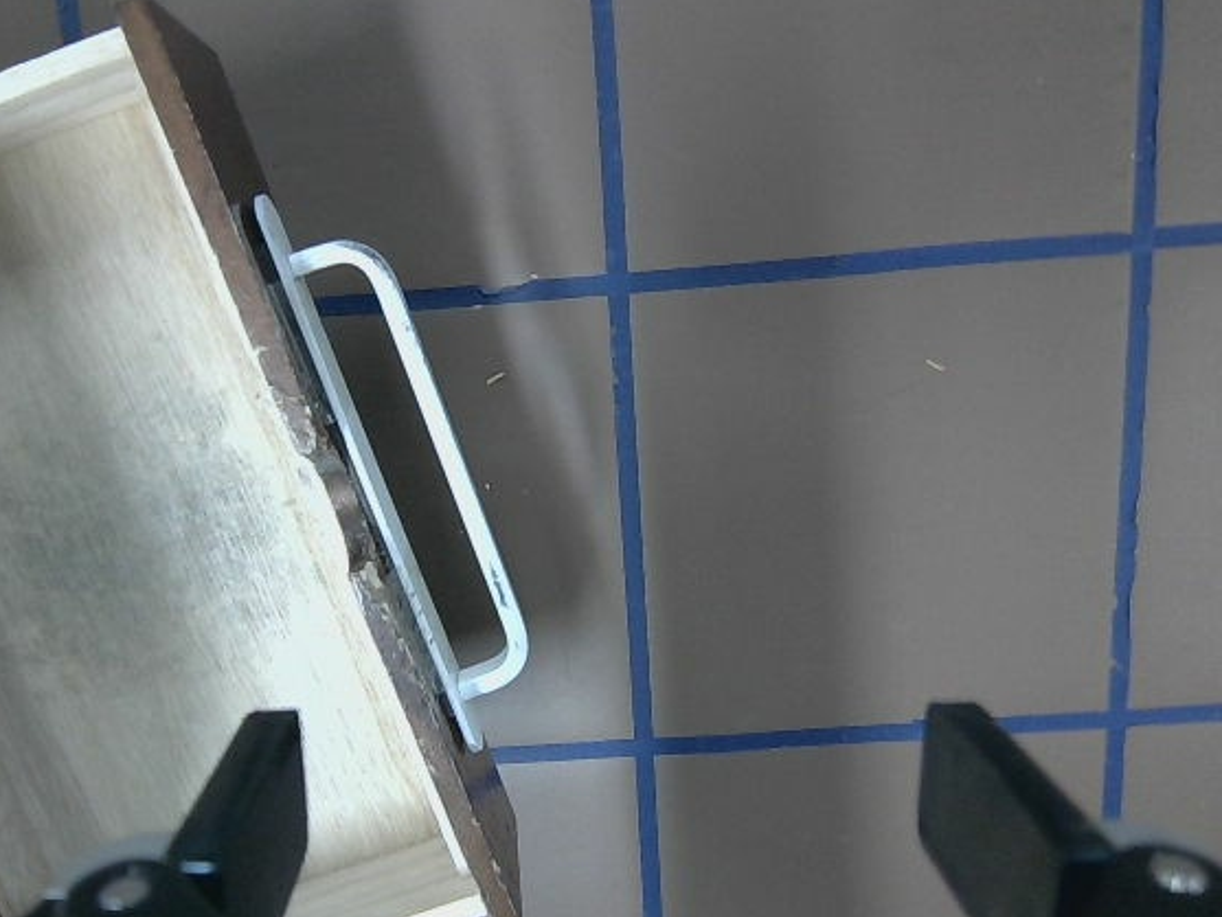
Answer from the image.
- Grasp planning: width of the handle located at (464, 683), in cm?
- 3.4 cm
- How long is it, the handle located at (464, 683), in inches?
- 6.4 in
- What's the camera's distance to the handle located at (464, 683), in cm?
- 36.2 cm
